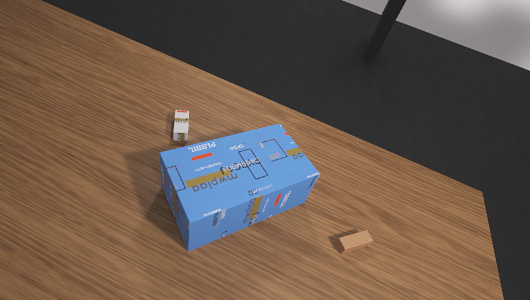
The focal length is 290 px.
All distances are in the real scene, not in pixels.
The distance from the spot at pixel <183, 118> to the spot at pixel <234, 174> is 21.5 cm.
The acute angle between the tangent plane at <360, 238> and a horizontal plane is 0°.
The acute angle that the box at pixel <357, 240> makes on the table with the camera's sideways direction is 20°.
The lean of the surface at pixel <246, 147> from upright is 90°.
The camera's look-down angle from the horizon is 45°.
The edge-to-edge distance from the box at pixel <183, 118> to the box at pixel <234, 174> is 8.8 cm.
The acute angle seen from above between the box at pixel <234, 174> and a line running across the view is 30°.
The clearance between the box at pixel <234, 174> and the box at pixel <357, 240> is 8.7 cm.
